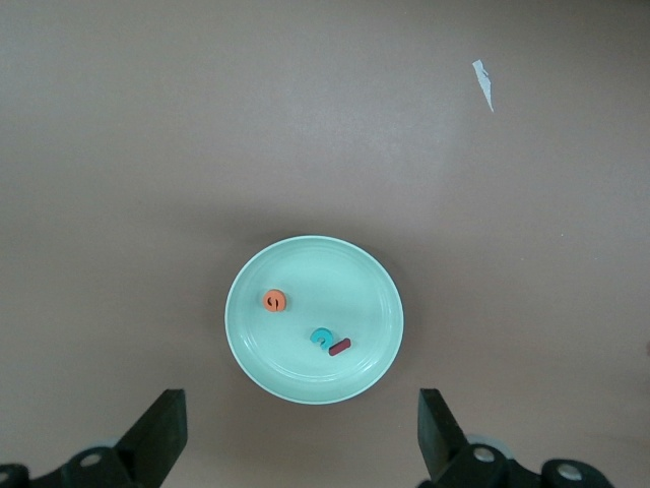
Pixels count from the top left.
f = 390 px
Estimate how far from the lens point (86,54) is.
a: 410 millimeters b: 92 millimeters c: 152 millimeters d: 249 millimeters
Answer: a
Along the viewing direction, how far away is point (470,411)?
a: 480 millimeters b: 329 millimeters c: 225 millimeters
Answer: a
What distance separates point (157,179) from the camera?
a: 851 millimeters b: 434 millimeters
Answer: b
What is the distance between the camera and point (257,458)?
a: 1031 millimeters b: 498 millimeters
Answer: b
